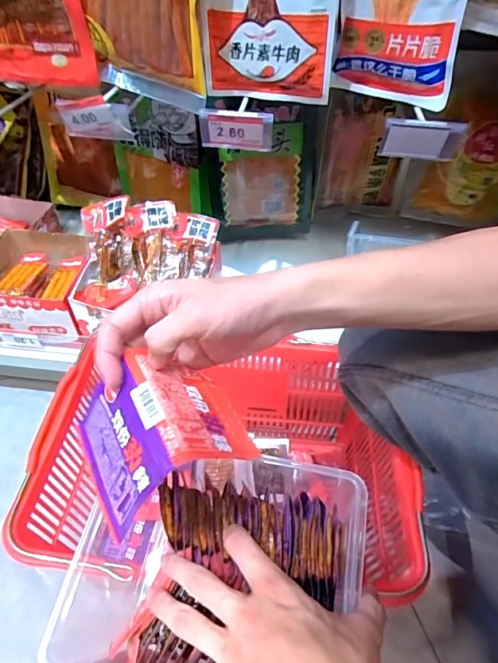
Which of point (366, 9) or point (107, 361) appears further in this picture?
point (366, 9)

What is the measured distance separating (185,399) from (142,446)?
0.042m

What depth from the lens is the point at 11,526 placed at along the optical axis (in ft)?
1.416

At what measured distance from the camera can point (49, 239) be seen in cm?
72.4

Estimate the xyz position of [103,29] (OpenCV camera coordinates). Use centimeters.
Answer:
(-16.1, -33.3, 48.8)

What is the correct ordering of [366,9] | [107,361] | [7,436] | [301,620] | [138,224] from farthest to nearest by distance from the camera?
[7,436] → [138,224] → [366,9] → [107,361] → [301,620]

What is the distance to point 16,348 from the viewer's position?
0.683 meters

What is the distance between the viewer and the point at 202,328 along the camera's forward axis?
26.9cm

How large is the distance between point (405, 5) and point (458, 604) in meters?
0.697

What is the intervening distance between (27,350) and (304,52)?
559 mm

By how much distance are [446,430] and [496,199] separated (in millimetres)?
578

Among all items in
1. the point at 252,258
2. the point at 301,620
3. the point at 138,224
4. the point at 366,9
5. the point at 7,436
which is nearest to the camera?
the point at 301,620

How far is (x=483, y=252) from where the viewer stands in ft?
1.000

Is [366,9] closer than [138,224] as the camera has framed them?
Yes

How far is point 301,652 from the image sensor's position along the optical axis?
221 mm

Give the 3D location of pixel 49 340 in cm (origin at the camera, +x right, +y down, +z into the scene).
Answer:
(-30.3, 1.4, 67.5)

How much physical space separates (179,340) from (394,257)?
16.3 cm

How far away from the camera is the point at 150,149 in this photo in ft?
2.375

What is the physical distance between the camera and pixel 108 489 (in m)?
0.281

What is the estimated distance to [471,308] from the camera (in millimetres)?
314

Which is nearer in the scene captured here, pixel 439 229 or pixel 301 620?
pixel 301 620

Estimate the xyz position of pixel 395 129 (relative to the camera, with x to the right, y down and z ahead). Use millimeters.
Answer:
(152, -210, 460)
